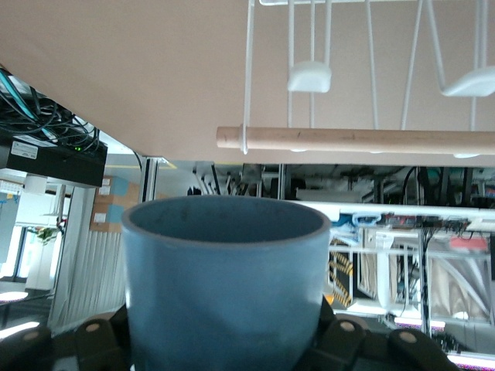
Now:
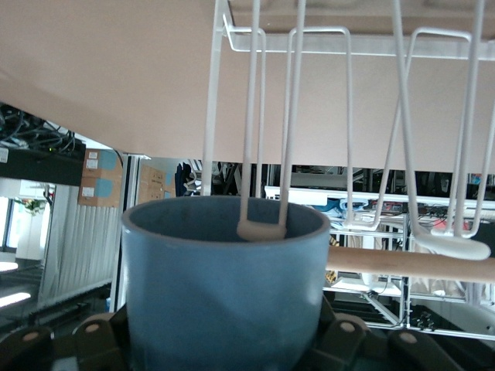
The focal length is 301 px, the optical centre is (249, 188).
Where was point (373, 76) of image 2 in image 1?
[388, 34]
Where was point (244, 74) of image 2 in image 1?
[268, 40]
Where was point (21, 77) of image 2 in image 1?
[62, 58]
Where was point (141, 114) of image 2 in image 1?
[166, 100]
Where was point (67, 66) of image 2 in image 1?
[107, 40]
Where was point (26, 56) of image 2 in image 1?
[72, 29]
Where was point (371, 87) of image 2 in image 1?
[387, 49]
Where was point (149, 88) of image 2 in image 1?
[178, 64]
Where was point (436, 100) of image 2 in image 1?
[449, 61]
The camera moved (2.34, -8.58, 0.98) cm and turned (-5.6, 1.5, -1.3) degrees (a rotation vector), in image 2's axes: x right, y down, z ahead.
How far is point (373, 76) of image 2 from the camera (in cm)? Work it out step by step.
Match in image 1: (388, 34)
Lens distortion: small
With the camera's turn undone = (388, 34) rotated by (5.6, -1.5, 1.3) degrees = (390, 0)
Parallax in y = 0 - 76 = -76 px
Pixels from centre = 0 - 188 = -188 px
Depth = (focal length * move down - pixels from centre * move ahead) / parallax = (301 * (-8.58) - (-188) * 0.98) / (-76) = (-2582.58 - (-184.24)) / (-76) = -2398.34 / (-76) = 31.6 cm
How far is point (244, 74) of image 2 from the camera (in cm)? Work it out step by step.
Match in image 1: (268, 40)
Lens distortion: small
With the camera's turn undone = (268, 40) rotated by (5.6, -1.5, 1.3) degrees = (265, 2)
Parallax in y = 2 - 74 = -72 px
Pixels from centre = 2 - 188 = -186 px
Depth = (focal length * move down - pixels from centre * move ahead) / parallax = (301 * (-8.58) - (-186) * 0.98) / (-72) = (-2582.58 - (-182.28)) / (-72) = -2400.3 / (-72) = 33.3 cm
